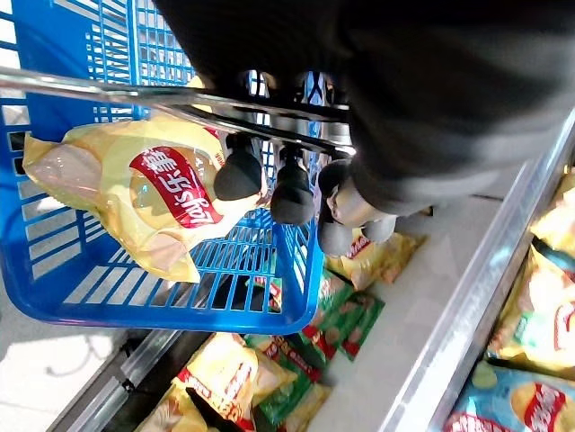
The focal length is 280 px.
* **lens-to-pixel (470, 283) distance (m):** 0.374
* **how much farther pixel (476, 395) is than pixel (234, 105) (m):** 0.299
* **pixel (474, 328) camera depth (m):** 0.359
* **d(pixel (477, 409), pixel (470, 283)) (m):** 0.175
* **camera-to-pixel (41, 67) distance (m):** 0.208
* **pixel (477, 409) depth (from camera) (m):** 0.383
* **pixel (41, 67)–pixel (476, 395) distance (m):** 0.604
